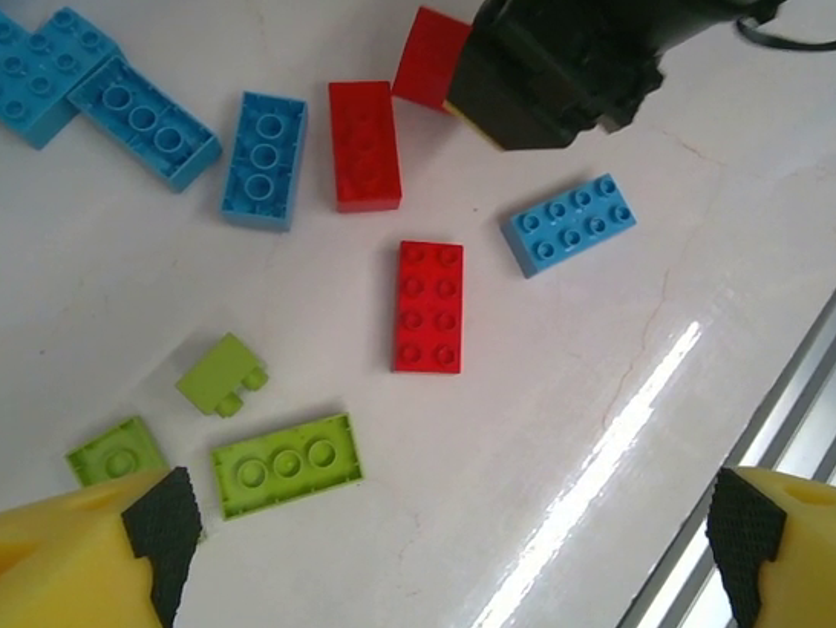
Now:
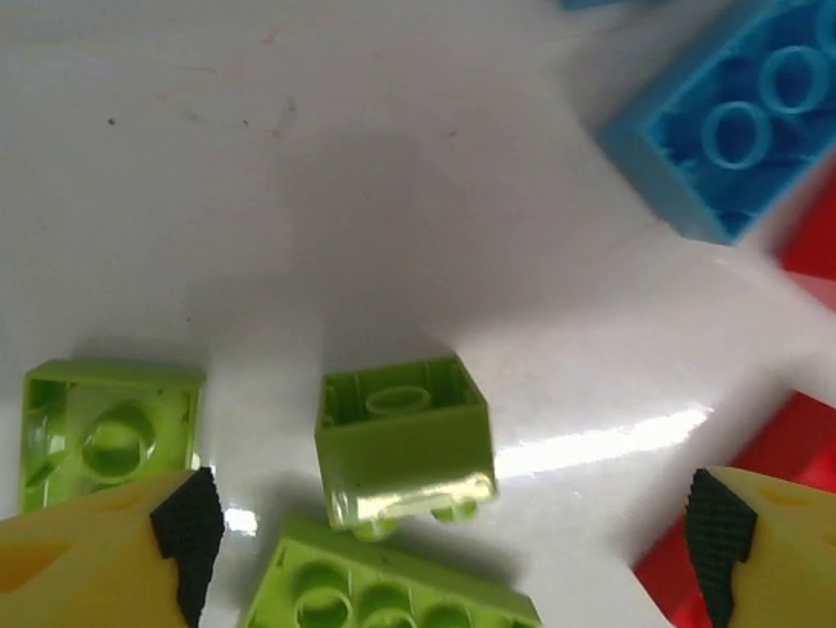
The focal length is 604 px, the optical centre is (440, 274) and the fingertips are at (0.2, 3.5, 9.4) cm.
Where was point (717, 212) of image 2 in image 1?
[274, 214]
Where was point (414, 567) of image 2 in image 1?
[285, 432]
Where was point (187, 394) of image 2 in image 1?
[140, 430]
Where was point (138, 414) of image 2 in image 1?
[124, 449]
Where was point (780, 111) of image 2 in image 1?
[269, 167]
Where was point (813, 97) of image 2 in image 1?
[278, 154]
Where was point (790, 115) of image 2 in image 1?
[274, 165]
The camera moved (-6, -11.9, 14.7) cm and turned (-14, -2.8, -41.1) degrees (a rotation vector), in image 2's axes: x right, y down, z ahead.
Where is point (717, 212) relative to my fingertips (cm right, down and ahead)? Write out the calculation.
Same point in image 1: (274, 214)
Lens distortion: small
Without the rotation = (274, 214) rotated by (14, 2.8, 41.1) degrees = (430, -21)
Shift in x = 430 - 717 = -287 px
Pixels from centre = 430 - 440 = -10 px
Depth = (focal length * move right - pixels from centre * move ahead) / shift = (604 * (-6) - (-10) * 14.7) / (-287) = (-3624 - (-147)) / (-287) = -3477 / (-287) = 12.1 cm
Right of the camera = (x - centre x) * depth / focal length = (717 - 440) * 12.1 / 604 = 5.5 cm
Down from the camera = (y - centre y) * depth / focal length = (212 - 274) * 12.1 / 604 = -1.2 cm
From the fingertips = (right, down, depth) - fingertips = (5.5, -1.2, 12.1) - (0.2, 3.5, 9.4) = (5.3, -4.7, 2.7) cm
Between the fingers? no
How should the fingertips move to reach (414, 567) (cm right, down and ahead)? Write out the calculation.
Same point in image 1: (285, 432)
Lens distortion: small
Without the rotation = (285, 432) rotated by (14, 2.8, 41.1) degrees = (302, 166)
Shift in y = 166 - 567 = -401 px
Pixels from centre = 166 - 274 = -108 px
Depth = (focal length * move down - pixels from centre * move ahead) / shift = (604 * (-11.9) - (-108) * 14.7) / (-401) = (-7187.6 - (-1587.6)) / (-401) = -5600 / (-401) = 14.0 cm
Right of the camera = (x - centre x) * depth / focal length = (414 - 440) * 14.0 / 604 = -0.6 cm
Down from the camera = (y - centre y) * depth / focal length = (567 - 274) * 14.0 / 604 = 6.8 cm
From the fingertips = (right, down, depth) - fingertips = (-0.6, 6.8, 14.0) - (0.2, 3.5, 9.4) = (-0.8, 3.3, 4.6) cm
Between the fingers? no
